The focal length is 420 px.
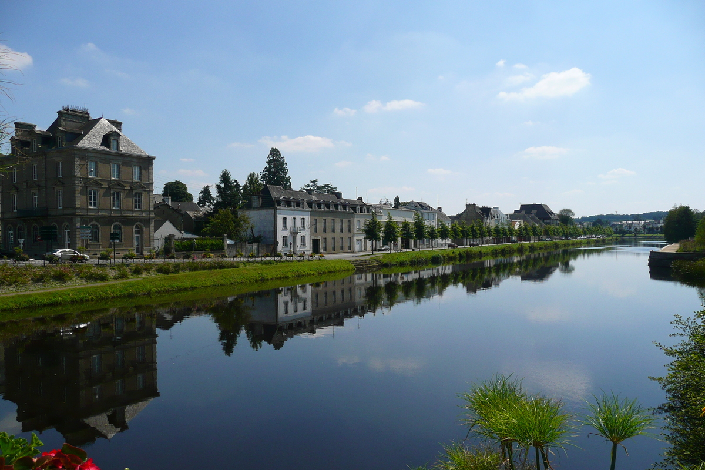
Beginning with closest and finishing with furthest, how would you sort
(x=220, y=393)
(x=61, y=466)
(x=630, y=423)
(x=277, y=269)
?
1. (x=61, y=466)
2. (x=630, y=423)
3. (x=220, y=393)
4. (x=277, y=269)

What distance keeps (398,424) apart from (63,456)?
8.24 meters

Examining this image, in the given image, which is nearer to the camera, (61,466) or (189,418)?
(61,466)

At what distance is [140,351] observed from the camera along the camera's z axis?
640 inches

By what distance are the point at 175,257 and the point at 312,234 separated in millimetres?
19979

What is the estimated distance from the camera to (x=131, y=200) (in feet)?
139

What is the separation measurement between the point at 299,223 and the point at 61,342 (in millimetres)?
38263

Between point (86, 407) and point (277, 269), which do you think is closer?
point (86, 407)

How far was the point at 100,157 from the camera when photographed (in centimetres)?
3981

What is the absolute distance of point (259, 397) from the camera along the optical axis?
11.9 meters

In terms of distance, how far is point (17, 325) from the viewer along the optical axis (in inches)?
779

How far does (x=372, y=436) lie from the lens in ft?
31.8

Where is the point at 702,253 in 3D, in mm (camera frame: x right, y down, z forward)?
(36094, 1906, 43469)

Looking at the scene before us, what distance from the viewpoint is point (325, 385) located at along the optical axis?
1277 centimetres

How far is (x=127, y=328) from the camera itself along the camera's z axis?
64.1 ft

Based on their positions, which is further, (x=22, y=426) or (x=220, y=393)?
(x=220, y=393)

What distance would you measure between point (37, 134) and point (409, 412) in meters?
45.5

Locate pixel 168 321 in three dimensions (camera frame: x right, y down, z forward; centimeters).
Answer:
(-926, 437, 2128)

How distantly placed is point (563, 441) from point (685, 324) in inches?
265

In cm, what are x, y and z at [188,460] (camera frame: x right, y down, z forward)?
(-340, 466, 873)

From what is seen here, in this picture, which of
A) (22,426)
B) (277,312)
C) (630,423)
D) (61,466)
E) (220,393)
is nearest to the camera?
(61,466)

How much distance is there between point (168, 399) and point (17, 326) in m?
13.1

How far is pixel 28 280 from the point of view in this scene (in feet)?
83.9
